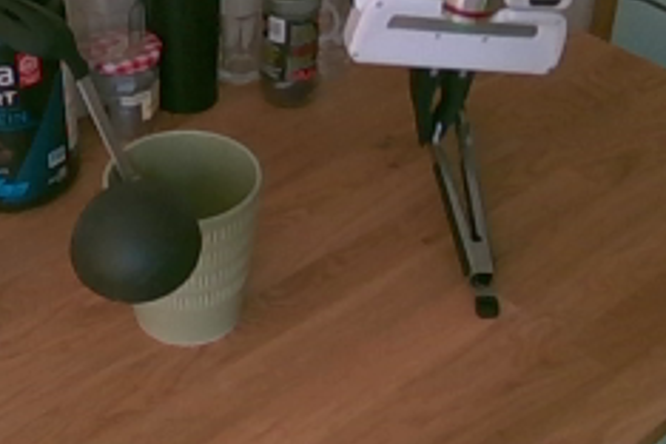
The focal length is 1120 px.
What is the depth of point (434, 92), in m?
1.056
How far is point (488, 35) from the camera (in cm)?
101.5
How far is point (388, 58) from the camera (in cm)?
102.4
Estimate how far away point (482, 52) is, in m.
1.024
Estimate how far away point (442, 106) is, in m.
1.066
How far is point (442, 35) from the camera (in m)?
1.013
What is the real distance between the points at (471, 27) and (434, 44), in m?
0.036
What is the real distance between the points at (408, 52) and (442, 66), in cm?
3.8
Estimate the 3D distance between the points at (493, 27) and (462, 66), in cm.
4.8
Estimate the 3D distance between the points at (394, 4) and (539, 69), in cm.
16.0
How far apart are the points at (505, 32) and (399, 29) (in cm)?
9.7
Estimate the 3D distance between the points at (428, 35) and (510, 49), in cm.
8.0
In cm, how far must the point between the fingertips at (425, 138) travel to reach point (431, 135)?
0.8
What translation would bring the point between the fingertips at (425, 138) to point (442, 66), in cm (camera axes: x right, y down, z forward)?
0.1, -7.0, -6.9
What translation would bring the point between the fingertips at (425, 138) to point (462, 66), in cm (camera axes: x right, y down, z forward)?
2.0, -7.0, -6.8
